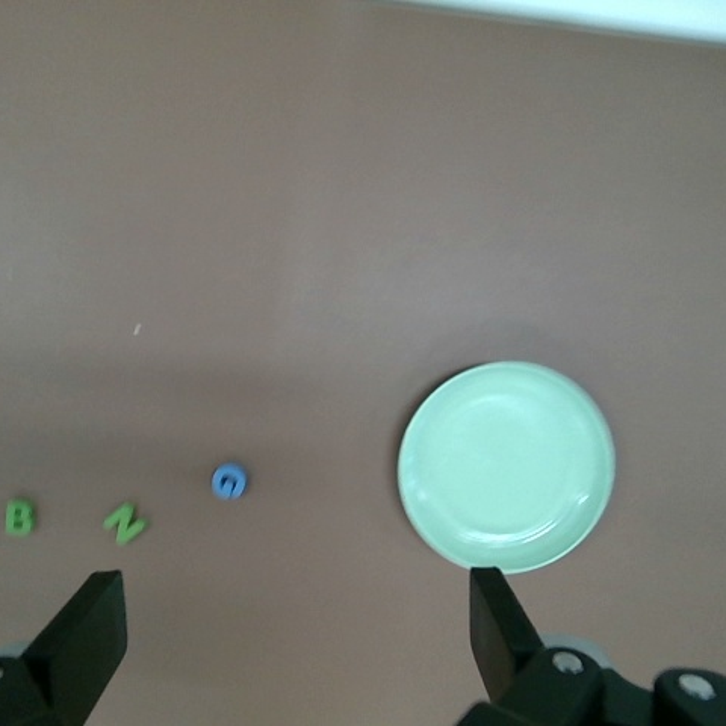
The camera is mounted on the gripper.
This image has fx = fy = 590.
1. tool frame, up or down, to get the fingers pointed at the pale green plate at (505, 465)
Down.
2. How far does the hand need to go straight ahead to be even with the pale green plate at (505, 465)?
38.7 centimeters.
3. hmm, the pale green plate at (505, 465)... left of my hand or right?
Right.
